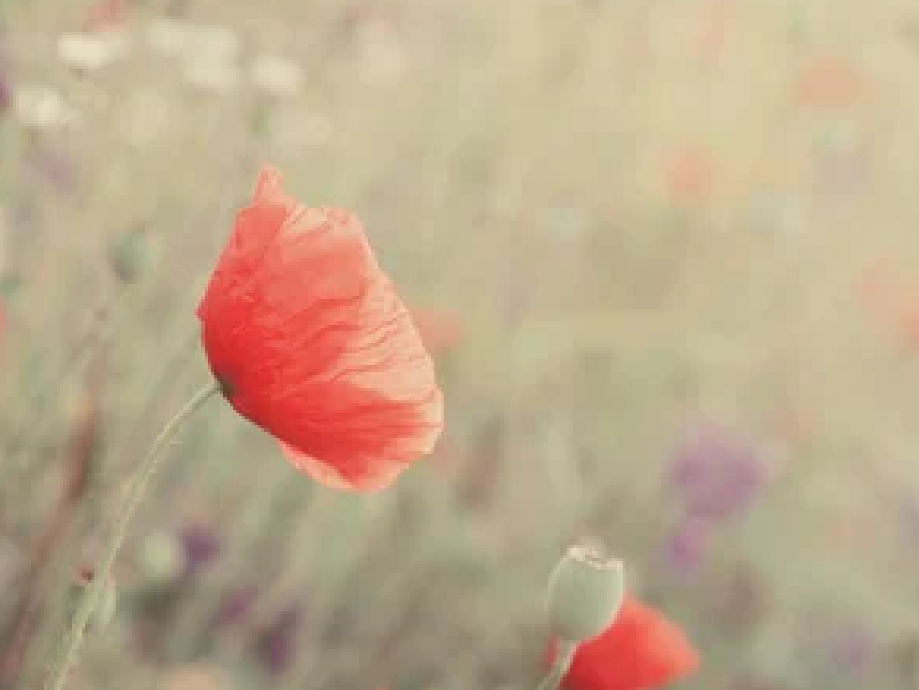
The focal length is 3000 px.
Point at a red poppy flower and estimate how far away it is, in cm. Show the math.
Pixel: (319, 345)
Edges: (247, 206), (391, 480)
Size in pixels = sqrt((391 - 247)**2 + (480 - 206)**2) = 310 px
Real size ~ 7.0 cm
Depth = focal length * real size / size in pixels = 3000 * 7.0 / 310 = 67.7 cm
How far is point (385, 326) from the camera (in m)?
0.679
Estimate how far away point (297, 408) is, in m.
0.680
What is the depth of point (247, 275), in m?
0.673
